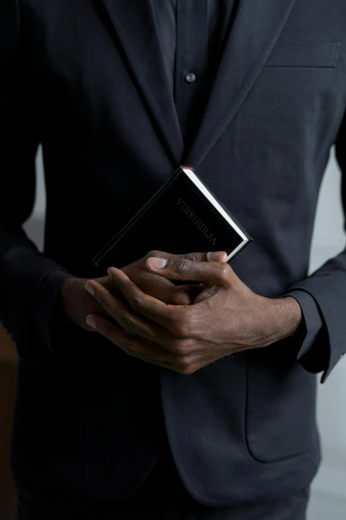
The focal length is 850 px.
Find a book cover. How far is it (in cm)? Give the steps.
Pixel: (175, 224)
Edge pixels: (92, 260), (229, 210)
Span in pixels = sqrt((229 - 92)**2 + (260 - 210)**2) = 146 px
Real span ~ 12.5 cm
Depth = focal length * real span / span in pixels = 850 * 12.5 / 146 = 72.8 cm
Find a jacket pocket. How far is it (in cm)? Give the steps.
Pixel: (278, 405)
Edge pixels: (276, 344), (281, 459)
Span in pixels = sqrt((281 - 276)**2 + (459 - 344)**2) = 115 px
Real span ~ 11.0 cm
Depth = focal length * real span / span in pixels = 850 * 11.0 / 115 = 81.3 cm
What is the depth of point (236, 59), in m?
0.764
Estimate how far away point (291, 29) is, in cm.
78.2
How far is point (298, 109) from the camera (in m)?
0.782
